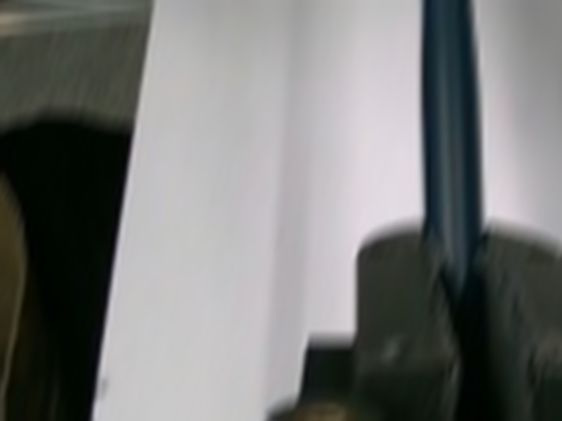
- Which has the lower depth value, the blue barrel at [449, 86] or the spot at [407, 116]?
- the blue barrel at [449, 86]
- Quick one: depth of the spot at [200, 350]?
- about 21.1 cm
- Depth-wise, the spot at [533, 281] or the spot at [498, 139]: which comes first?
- the spot at [533, 281]
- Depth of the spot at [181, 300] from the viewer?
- about 22.0 cm
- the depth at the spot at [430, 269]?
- about 8.3 cm
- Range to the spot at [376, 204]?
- about 22.5 cm
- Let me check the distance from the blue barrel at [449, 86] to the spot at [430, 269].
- about 2.5 cm
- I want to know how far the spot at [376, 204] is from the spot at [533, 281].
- about 14.6 cm
